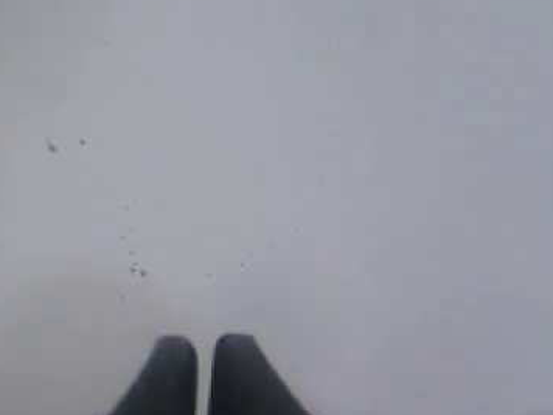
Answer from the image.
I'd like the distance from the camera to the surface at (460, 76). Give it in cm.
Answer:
I'd say 74.1 centimetres.
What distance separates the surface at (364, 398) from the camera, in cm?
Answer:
It's about 75.8 centimetres away.
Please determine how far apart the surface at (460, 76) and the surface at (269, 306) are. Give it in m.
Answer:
Approximately 0.282 metres.
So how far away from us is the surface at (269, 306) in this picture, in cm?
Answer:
The depth is 72.5 centimetres.
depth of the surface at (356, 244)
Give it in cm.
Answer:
Estimated at 74.2 centimetres.
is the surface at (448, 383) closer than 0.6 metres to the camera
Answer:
No.
